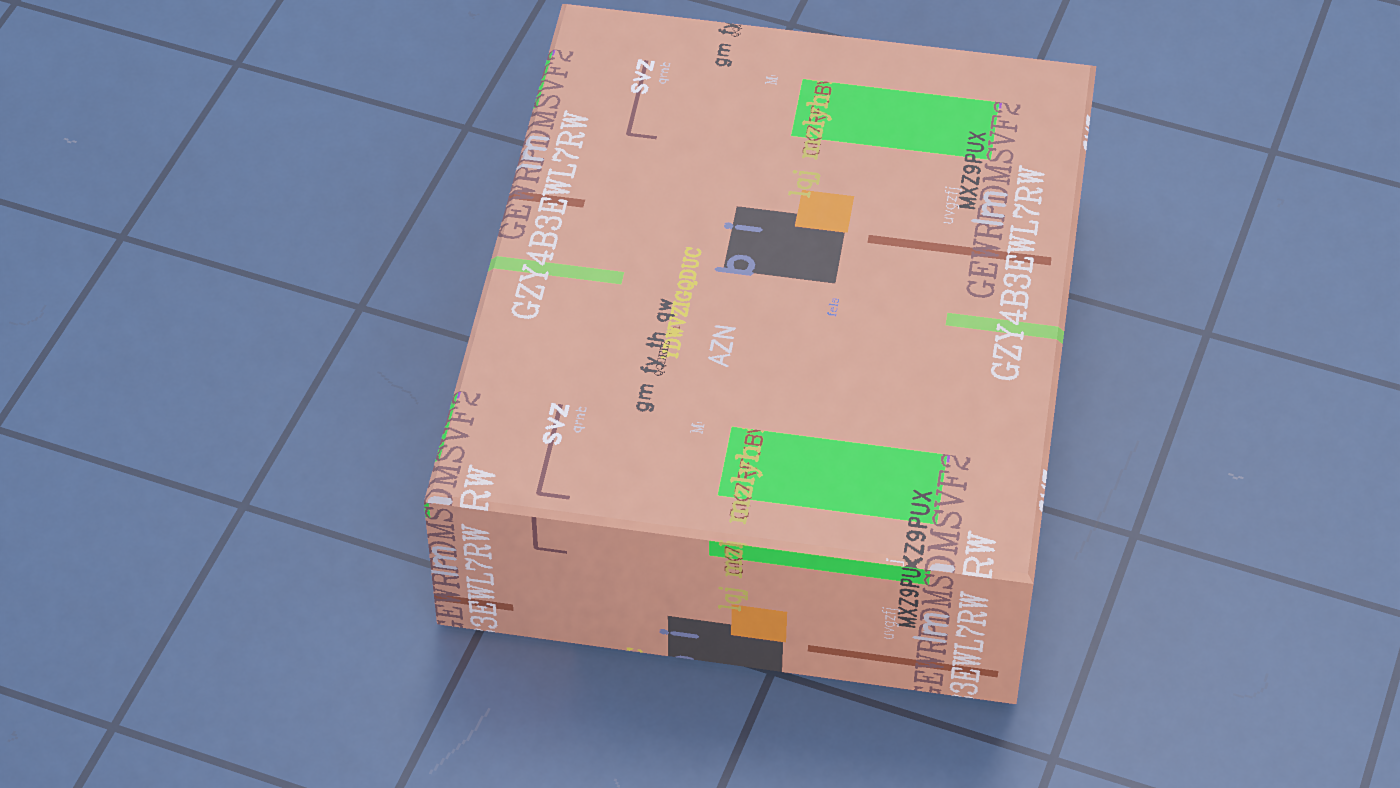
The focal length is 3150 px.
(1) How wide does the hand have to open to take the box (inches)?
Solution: 2.9
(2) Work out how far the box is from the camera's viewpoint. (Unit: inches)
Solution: 15.5
